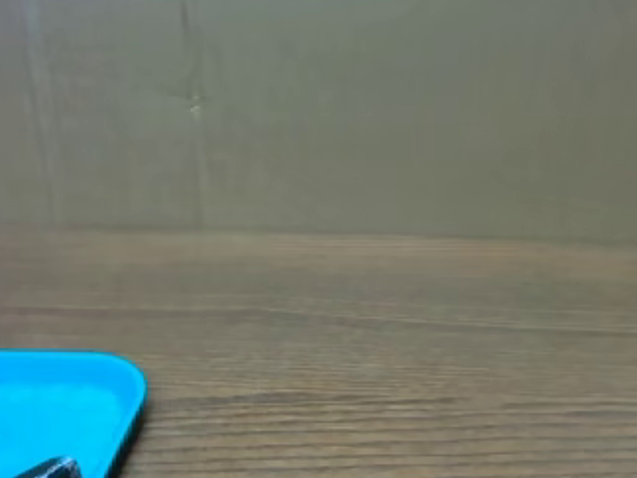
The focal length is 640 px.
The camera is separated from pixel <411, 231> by 63 centimetres.
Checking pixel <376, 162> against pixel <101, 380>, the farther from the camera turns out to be pixel <376, 162>.
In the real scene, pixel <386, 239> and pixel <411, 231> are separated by 3 centimetres, point to point.
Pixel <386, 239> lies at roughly 62 centimetres from the camera.
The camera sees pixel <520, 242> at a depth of 61 centimetres.
